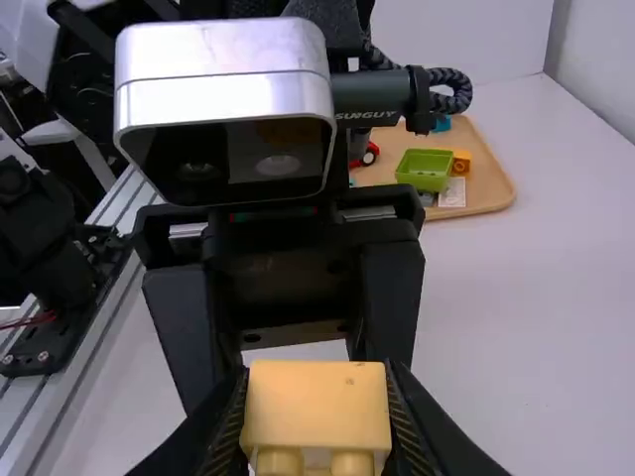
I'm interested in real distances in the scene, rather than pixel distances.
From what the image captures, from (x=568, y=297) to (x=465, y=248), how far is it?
0.11 m

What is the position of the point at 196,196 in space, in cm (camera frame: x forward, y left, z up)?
(10.4, 3.3, 1.2)

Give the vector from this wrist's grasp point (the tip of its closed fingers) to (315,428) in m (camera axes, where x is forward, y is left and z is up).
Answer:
(-0.013, 0.001, -0.005)

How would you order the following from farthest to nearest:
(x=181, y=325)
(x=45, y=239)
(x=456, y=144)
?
(x=456, y=144) > (x=45, y=239) > (x=181, y=325)

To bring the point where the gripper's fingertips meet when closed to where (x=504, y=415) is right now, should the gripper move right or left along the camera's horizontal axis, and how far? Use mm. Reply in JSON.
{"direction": "right", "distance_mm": 143}

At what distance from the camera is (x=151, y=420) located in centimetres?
35.7

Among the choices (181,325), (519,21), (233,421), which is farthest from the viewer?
(519,21)

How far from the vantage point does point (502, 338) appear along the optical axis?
347 millimetres

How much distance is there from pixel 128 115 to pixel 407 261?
8.5cm

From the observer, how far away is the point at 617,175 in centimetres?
47.9

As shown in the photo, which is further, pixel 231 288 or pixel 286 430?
pixel 231 288

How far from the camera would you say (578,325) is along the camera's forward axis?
13.42 inches

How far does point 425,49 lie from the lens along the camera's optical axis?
71.0 centimetres

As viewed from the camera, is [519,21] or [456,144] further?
[519,21]

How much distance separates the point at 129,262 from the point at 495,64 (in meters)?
0.72

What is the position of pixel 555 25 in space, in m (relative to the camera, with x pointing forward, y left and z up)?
(0.689, -0.423, 0.389)

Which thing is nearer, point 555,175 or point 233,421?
point 233,421

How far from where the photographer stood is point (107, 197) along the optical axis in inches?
25.15

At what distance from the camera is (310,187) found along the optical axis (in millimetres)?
110

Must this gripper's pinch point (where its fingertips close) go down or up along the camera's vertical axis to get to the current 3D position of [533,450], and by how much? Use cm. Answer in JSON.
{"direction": "down", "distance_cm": 11.5}

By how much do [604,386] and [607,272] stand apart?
0.13 m

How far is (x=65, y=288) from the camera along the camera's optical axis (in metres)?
0.41

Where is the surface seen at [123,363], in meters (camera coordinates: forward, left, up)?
(0.415, 0.210, -0.130)

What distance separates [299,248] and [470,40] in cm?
74.1

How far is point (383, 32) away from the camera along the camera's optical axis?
2.263ft

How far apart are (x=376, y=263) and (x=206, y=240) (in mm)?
54

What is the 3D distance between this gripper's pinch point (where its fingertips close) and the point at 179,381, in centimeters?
4.1
